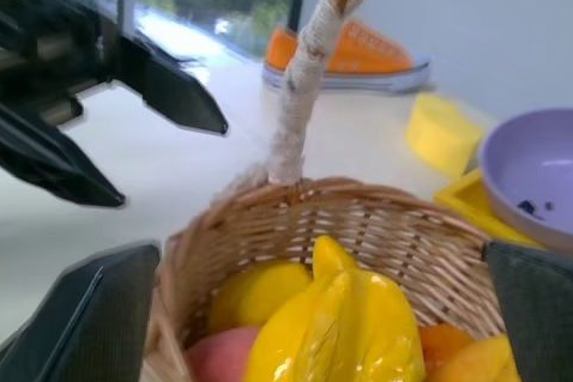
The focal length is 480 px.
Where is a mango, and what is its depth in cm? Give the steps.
Location: (253, 293)
Edges: (210, 332), (291, 262)
Span in pixels = √((291 - 210)² + (332 - 262)²) = 107 px
True span ≈ 6.3 cm
Distance from the camera = focal length · true span / span in pixels = 480 · 6.3 / 107 = 28.3 cm
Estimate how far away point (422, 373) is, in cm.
19.3
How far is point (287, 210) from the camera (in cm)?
28.4
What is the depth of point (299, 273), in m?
0.283
